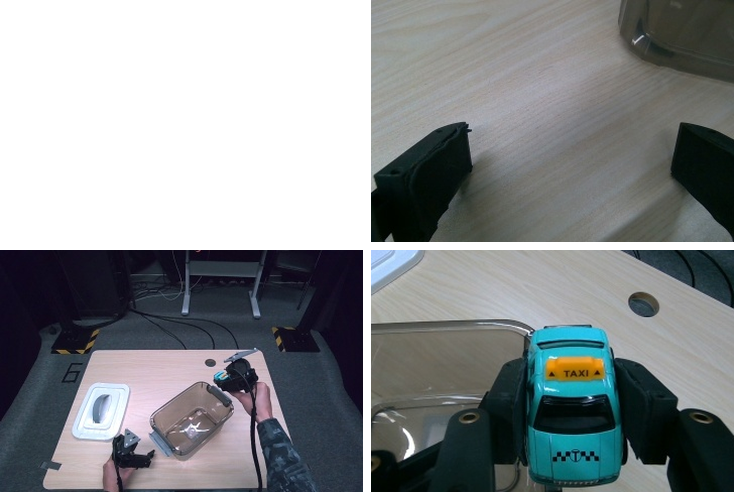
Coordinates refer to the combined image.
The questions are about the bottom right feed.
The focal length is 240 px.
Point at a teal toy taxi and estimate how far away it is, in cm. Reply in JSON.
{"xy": [572, 411], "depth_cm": 7.9}
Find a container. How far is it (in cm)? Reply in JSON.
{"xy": [400, 373], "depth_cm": 24.6}
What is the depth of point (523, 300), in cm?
36.5
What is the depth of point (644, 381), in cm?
7.8
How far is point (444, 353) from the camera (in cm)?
21.8
